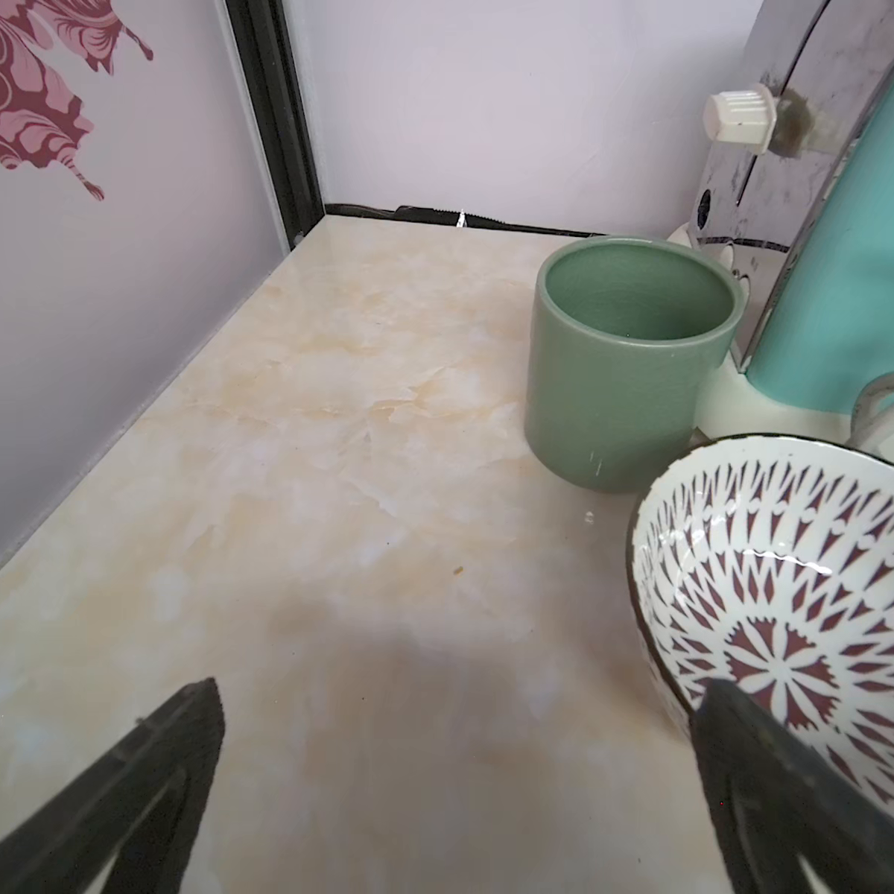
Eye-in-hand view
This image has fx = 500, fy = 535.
**What lateral offset separates the patterned bowl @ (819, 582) from the gripper's fingertips?
a. left 123 mm
b. right 123 mm**
b

**How far past the fingertips, in the pointing direction, is the patterned bowl?
a. 37 mm
b. 66 mm
c. 115 mm**
b

